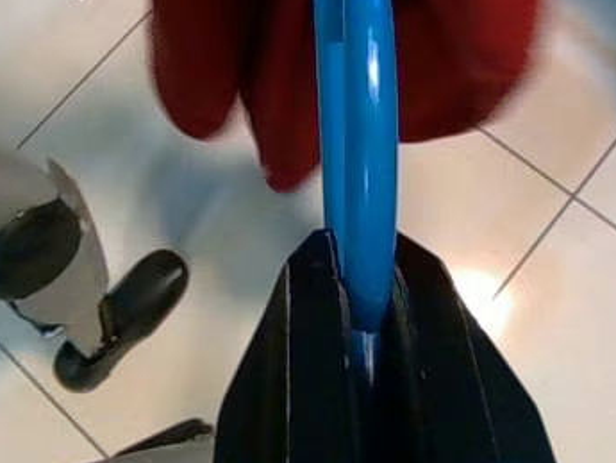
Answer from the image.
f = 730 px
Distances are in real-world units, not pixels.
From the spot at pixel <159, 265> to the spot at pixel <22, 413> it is 22.2 cm.
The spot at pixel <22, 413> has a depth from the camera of 80.5 cm.
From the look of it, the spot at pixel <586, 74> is 84.1 cm from the camera.
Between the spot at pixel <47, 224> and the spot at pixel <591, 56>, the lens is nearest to the spot at pixel <47, 224>.
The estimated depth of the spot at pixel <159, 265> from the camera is 79.6 cm.
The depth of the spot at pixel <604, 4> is 85.8 cm.
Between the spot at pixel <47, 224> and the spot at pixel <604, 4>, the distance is 71.2 cm.
